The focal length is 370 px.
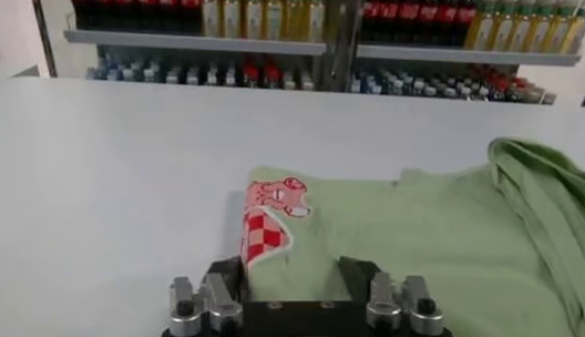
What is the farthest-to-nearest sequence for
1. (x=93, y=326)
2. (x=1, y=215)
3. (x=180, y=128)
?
(x=180, y=128) > (x=1, y=215) > (x=93, y=326)

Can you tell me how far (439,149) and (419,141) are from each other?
0.024 m

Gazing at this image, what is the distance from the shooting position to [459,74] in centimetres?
165.5

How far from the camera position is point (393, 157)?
1.301 feet

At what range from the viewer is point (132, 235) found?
251mm

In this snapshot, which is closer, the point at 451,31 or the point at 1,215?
the point at 1,215

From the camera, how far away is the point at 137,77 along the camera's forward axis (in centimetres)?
128.7

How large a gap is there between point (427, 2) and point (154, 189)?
4.307 feet

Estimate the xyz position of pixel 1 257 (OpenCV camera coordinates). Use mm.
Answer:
(-187, 57, 220)

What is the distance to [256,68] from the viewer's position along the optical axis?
1.389m

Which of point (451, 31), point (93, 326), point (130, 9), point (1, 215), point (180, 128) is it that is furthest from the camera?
point (451, 31)

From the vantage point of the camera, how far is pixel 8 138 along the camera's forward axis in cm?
35.1

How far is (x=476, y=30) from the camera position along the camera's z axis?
1.371m

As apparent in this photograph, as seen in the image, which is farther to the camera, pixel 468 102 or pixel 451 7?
pixel 451 7

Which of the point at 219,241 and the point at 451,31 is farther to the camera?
the point at 451,31

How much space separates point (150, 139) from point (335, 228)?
22.4 cm

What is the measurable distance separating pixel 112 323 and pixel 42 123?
0.294 metres

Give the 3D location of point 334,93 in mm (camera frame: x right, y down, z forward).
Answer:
(62, -112, 554)

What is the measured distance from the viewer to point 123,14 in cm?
119.4

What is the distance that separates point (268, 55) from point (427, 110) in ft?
3.566

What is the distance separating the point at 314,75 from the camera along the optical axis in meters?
1.484

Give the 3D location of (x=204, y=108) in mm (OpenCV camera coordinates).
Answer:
(-114, -78, 465)

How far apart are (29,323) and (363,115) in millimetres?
417
